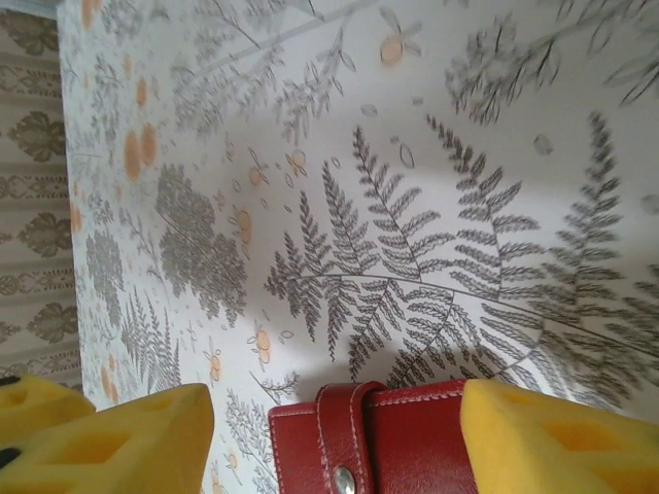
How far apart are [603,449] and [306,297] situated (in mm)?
117

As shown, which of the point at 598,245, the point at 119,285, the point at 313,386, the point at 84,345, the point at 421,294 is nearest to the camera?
the point at 598,245

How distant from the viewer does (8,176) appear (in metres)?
0.542

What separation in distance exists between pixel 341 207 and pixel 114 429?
0.328 ft

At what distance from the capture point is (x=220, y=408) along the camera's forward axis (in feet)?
0.799

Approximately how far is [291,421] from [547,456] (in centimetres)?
11.6

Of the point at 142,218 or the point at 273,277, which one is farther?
the point at 142,218

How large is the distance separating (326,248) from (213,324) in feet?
0.384

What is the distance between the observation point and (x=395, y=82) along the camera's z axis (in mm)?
125

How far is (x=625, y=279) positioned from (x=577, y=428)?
0.035m

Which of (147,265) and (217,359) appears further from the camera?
(147,265)

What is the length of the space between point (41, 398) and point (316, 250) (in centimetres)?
14.3

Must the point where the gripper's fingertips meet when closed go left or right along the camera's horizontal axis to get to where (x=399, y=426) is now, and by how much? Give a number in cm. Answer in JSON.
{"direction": "right", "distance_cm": 1.9}

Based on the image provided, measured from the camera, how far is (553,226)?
0.095 metres

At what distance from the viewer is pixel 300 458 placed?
6.10 inches

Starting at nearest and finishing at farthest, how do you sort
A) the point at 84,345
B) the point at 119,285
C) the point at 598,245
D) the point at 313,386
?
1. the point at 598,245
2. the point at 313,386
3. the point at 119,285
4. the point at 84,345

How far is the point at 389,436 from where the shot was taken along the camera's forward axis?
125 mm

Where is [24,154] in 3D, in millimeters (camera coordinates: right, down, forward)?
(-425, -127, 548)

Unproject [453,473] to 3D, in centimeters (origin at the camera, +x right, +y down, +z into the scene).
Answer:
(3.3, 6.3, 11.0)

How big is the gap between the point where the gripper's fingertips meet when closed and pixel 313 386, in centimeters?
8.2

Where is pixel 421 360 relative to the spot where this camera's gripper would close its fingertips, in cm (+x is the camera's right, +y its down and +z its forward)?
(2.7, 0.1, 3.5)

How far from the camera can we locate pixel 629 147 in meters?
0.083

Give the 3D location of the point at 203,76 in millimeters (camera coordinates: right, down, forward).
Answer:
(-70, -93, 218)

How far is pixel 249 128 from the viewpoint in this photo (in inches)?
7.44

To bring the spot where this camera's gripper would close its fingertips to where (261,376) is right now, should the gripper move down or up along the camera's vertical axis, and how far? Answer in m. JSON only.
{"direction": "down", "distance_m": 0.030}

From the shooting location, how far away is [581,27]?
0.087 m

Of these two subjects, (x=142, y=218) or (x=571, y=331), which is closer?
(x=571, y=331)
